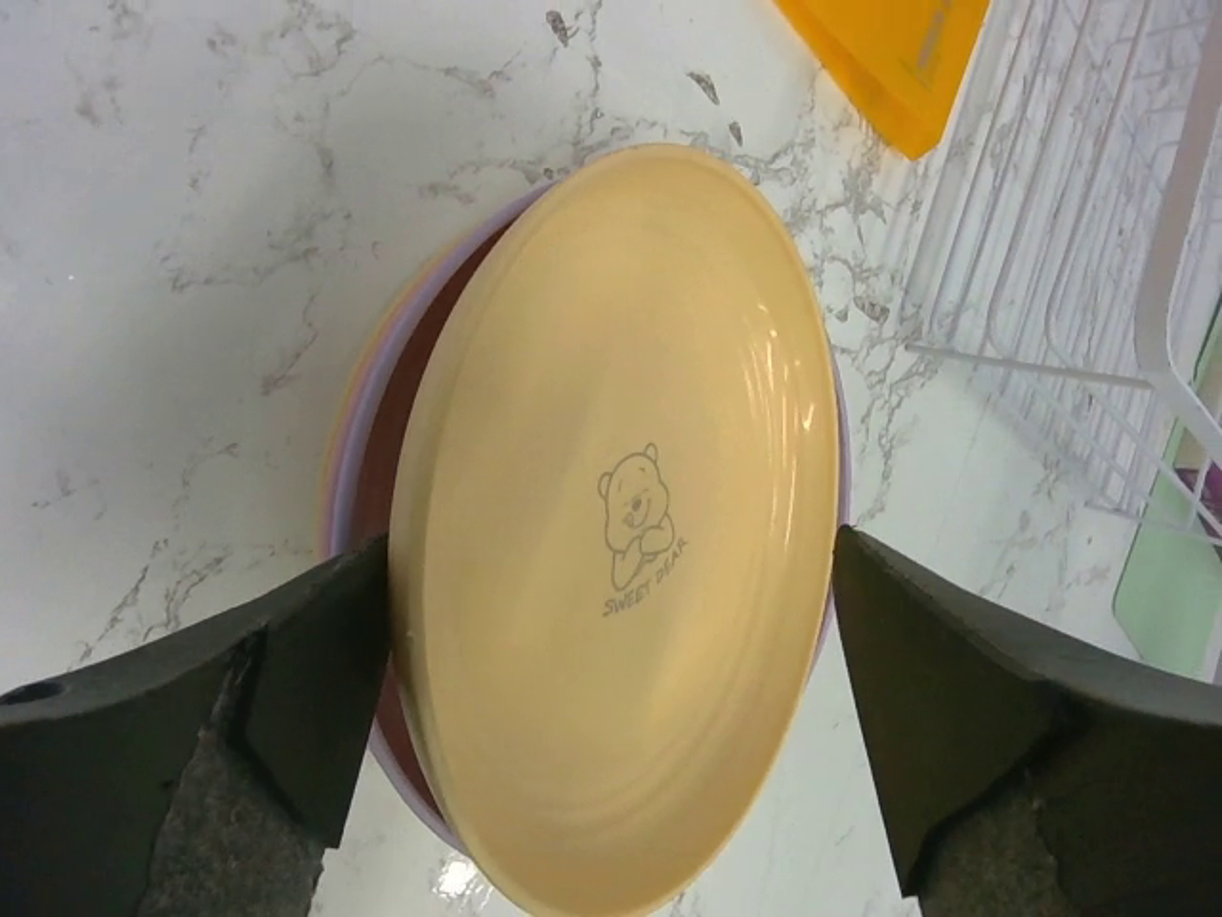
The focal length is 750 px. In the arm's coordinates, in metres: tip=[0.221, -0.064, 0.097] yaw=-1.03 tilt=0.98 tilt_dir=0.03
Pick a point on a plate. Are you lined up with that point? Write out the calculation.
Plate: at (613, 514)
Where the gripper would land if lowered straight down: (534, 533)
Gap right in the picture ≈ 0.029 m
Gap up in the picture ≈ 0.000 m
Picture right, in the arm's axes = (cos(yaw), sin(yaw)) = (cos(-1.03), sin(-1.03)) = (0.515, -0.857)
Picture up, in the arm's axes = (-sin(yaw), cos(yaw)) = (0.857, 0.515)
Move = gap right × picture right + gap up × picture up = 0.029 × (0.515, -0.857) + 0.000 × (0.857, 0.515) = (0.015, -0.025) m
Target = tip + move = (0.221, -0.064) + (0.015, -0.025) = (0.236, -0.089) m
Length of the move = √(0.015² + (-0.025)²) = 0.029 m
Lined up (within 0.02 m)? 0.029 ≥ 0.02, so no
